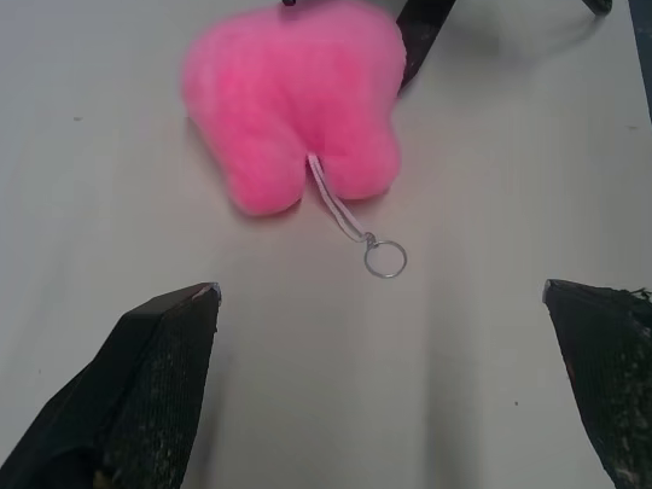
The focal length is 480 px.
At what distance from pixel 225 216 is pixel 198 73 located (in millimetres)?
61

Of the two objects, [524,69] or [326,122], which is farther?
[524,69]

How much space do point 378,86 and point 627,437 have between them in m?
0.153

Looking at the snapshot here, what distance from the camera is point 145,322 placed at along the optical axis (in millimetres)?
76

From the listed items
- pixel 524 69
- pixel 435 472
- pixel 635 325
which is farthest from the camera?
pixel 524 69

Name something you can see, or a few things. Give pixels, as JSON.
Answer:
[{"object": "small key ring", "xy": [384, 258]}]

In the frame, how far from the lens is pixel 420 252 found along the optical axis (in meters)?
0.203

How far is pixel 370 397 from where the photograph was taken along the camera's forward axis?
17.1 centimetres

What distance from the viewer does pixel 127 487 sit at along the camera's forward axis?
0.062 meters

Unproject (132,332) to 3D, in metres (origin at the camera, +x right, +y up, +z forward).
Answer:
(-0.030, -0.014, 0.074)

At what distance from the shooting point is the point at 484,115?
0.802ft

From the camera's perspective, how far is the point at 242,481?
0.156 m

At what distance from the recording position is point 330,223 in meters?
0.213

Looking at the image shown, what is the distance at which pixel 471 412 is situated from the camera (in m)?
0.167

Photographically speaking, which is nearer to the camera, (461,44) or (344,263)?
(344,263)

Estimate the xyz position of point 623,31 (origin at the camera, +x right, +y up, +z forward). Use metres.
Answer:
(0.176, 0.126, 0.275)

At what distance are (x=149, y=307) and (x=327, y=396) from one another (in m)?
0.103

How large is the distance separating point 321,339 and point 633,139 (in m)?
0.187
